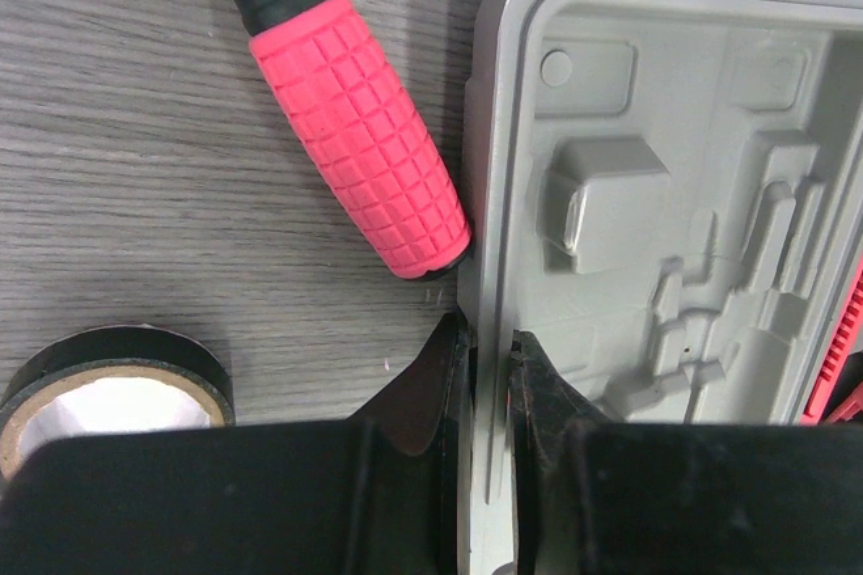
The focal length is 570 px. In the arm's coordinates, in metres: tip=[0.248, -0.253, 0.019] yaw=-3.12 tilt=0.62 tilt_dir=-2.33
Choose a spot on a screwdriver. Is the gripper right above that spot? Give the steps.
Screwdriver: at (339, 93)
Where the gripper would land: (487, 336)
Gap right in the image ≈ -0.035 m
Gap up in the image ≈ 0.067 m
Image right, in the arm's axes = (cos(yaw), sin(yaw)) = (cos(-3.12), sin(-3.12)) = (-1.000, -0.022)
Image up, in the arm's axes = (-sin(yaw), cos(yaw)) = (0.022, -1.000)
Move = gap right · image right + gap up · image up = -0.035 · (-1.000, -0.022) + 0.067 · (0.022, -1.000) = (0.036, -0.066) m
Target = tip + move = (0.248, -0.253) + (0.036, -0.066) = (0.284, -0.319) m
Distance to move = √(0.036² + (-0.066)²) = 0.075 m
Lined up (within 0.02 m)? 0.075 ≥ 0.02, so no
